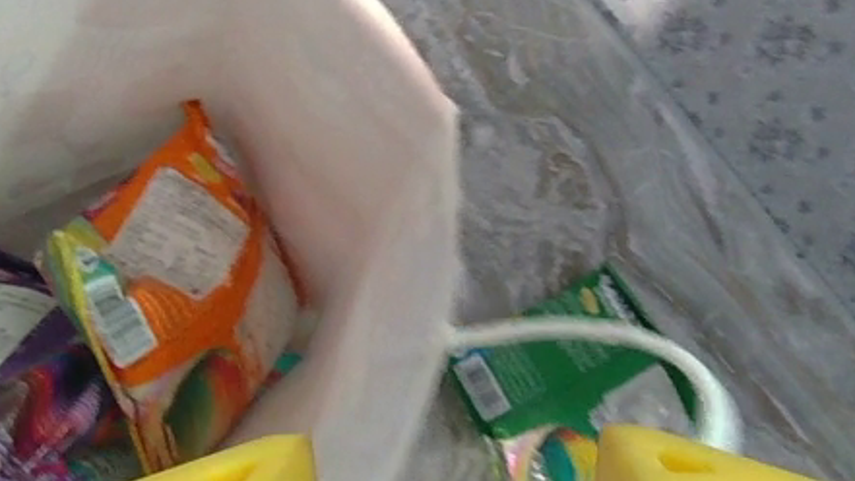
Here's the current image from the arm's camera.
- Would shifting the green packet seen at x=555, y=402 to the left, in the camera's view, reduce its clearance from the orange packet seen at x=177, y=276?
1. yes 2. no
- 1
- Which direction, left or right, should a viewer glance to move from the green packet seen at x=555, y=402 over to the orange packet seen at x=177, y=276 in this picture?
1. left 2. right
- 1
